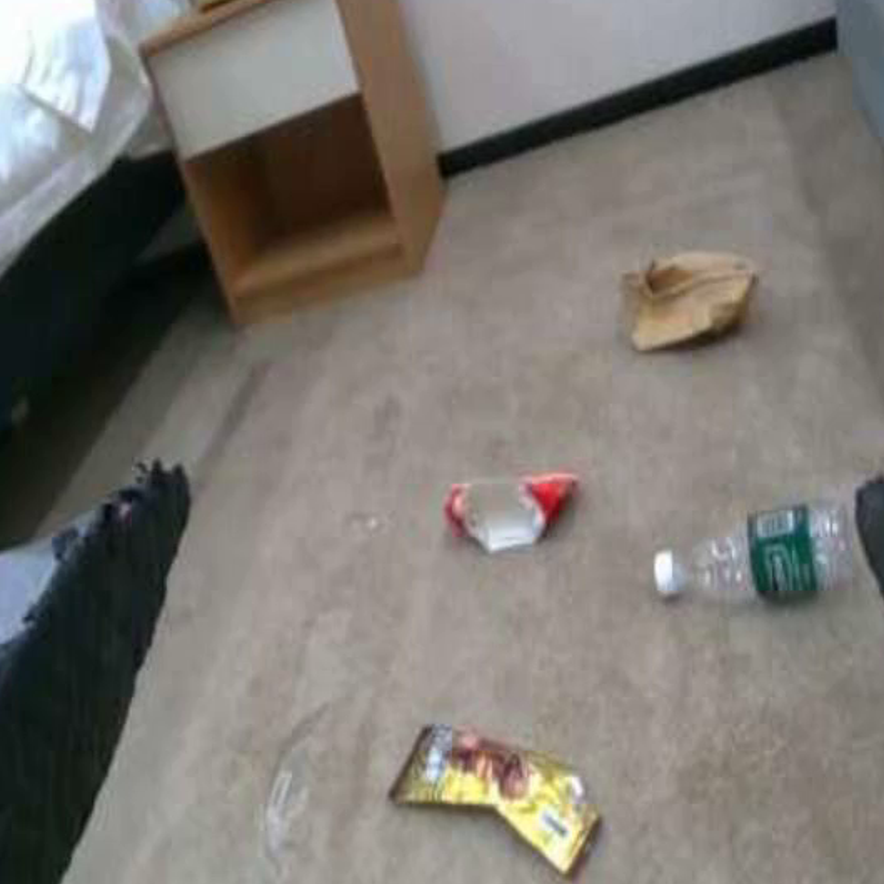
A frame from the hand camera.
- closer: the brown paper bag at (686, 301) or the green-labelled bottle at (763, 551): The green-labelled bottle.
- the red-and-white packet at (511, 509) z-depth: 94 cm.
